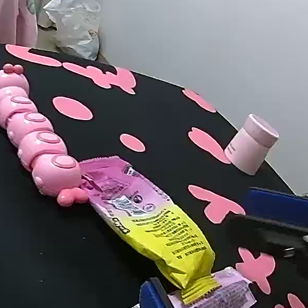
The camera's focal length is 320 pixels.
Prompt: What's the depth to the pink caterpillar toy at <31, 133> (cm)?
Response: 21

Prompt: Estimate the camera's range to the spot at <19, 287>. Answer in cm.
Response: 13

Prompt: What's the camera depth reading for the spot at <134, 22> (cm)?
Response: 165

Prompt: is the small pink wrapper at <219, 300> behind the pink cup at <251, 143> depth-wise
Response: no

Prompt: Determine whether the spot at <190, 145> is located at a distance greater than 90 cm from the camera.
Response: no

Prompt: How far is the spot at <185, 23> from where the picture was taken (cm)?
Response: 130

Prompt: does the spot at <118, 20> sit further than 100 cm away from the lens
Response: yes

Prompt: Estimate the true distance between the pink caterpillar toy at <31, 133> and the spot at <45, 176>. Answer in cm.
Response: 4

